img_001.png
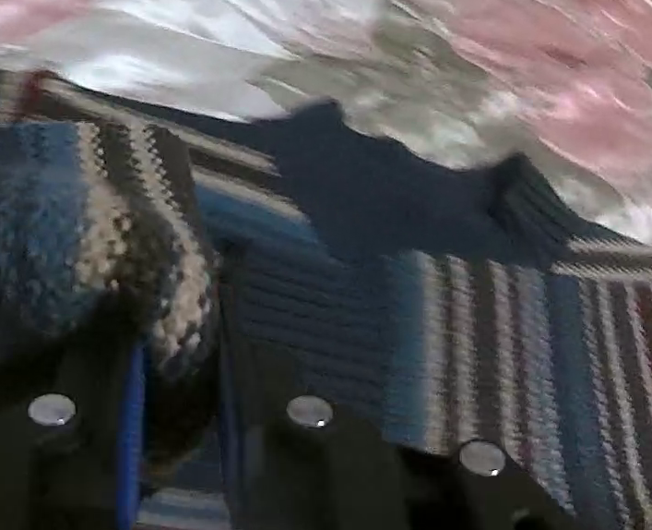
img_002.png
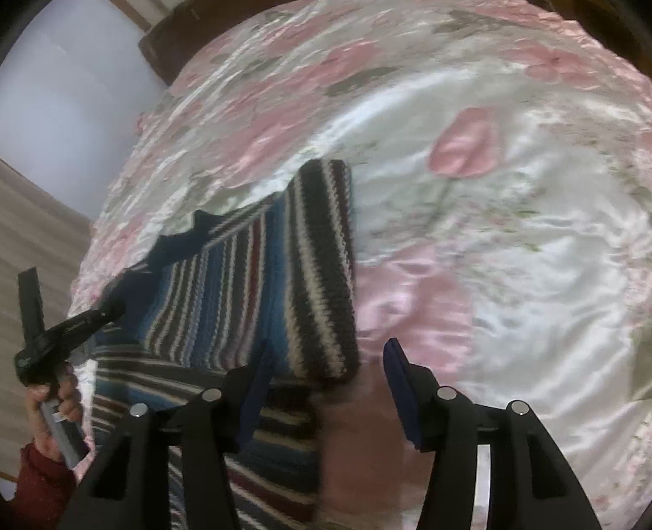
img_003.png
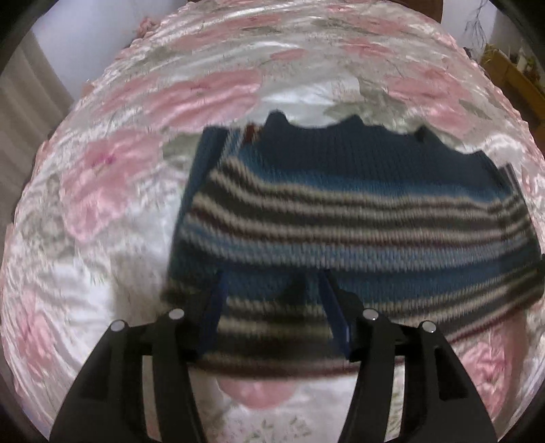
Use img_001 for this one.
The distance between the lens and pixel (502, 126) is 348 mm.
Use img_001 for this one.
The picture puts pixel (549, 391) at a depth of 264 mm.
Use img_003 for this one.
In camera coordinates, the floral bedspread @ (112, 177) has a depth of 214 mm.
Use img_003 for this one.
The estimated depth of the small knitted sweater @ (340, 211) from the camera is 177 mm.
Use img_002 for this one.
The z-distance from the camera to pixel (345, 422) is 135 mm.
